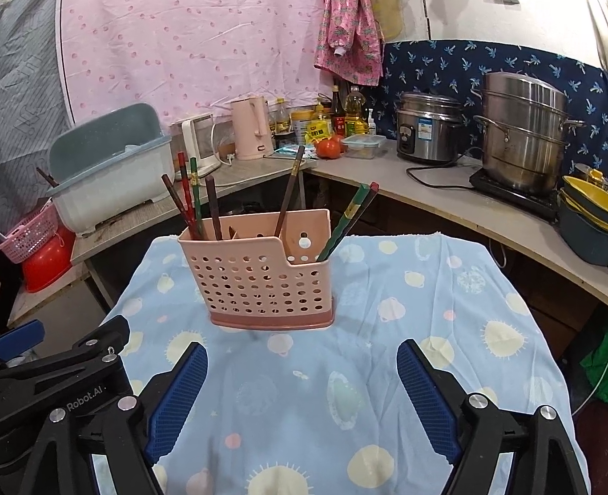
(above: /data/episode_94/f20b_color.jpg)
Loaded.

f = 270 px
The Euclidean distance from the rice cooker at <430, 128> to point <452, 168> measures seventeen centimetres.
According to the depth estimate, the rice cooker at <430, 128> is eighty-two centimetres from the camera.
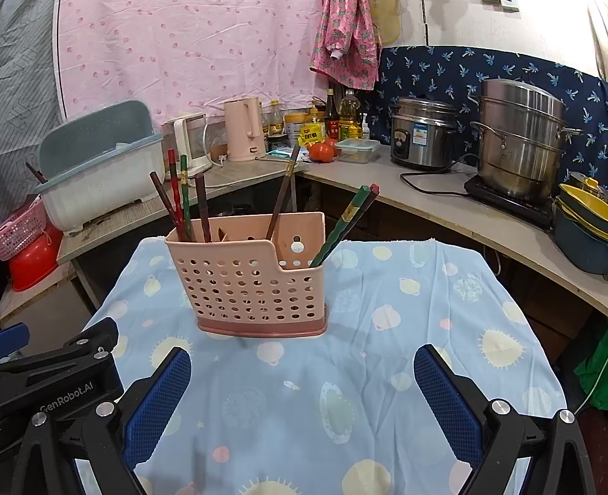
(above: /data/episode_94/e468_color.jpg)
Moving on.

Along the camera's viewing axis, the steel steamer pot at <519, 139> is fifty centimetres out.
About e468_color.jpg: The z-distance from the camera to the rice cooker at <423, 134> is eighty-three centimetres.
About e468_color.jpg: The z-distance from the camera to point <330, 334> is thirty-five centimetres.
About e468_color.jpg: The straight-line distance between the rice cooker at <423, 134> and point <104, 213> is one hundred four centimetres.
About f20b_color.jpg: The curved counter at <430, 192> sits sixty-eight centimetres from the camera.
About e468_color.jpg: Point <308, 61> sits one hundred fourteen centimetres from the camera.
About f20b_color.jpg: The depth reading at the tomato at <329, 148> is ninety-nine centimetres.
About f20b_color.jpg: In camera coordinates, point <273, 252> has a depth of thirty-one centimetres.
